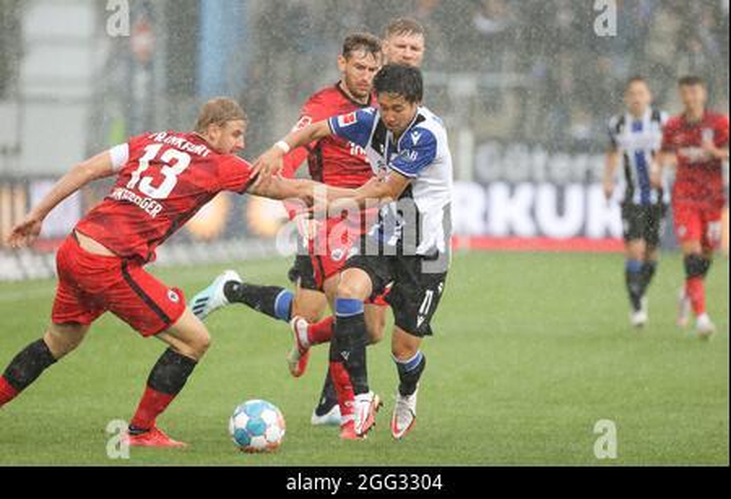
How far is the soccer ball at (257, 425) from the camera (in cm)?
1632.8
